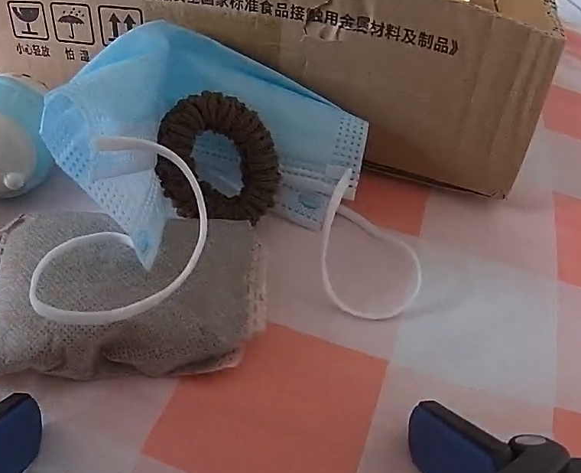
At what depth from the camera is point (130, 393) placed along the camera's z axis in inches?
5.98

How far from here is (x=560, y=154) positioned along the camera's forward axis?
10.24 inches

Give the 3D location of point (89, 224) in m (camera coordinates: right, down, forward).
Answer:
(-0.065, -0.004, 0.178)

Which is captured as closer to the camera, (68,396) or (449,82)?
(68,396)

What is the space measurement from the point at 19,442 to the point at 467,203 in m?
0.184

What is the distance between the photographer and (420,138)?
0.694ft

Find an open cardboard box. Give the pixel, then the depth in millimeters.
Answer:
(322, 7), 187 millimeters

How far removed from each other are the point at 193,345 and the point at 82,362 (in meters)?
0.032

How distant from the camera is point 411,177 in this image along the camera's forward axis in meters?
0.230

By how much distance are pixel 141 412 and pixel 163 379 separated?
0.012 m

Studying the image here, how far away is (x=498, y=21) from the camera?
172 mm

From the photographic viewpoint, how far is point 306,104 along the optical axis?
0.192 meters

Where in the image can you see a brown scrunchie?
(219,164)

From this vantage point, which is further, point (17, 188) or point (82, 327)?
point (17, 188)

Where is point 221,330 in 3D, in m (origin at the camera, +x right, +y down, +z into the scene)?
(-0.020, 0.027, 0.161)

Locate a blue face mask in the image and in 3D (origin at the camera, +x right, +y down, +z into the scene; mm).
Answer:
(169, 92), at (-39, -48, 182)

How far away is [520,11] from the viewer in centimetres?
27.2

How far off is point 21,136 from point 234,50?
0.084m

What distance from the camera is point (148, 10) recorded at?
0.669 ft
